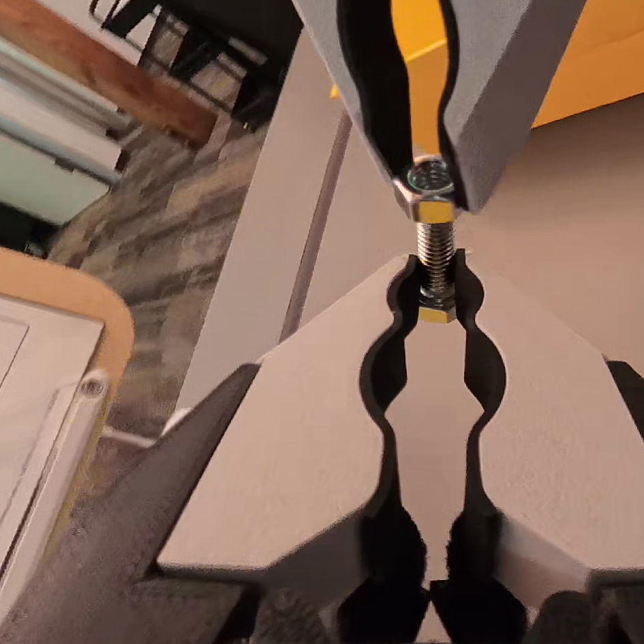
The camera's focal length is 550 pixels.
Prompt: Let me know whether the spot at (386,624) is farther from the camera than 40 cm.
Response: nope

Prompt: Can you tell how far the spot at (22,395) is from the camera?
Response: 40.1 cm

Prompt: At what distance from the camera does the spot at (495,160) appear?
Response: 10.3 cm

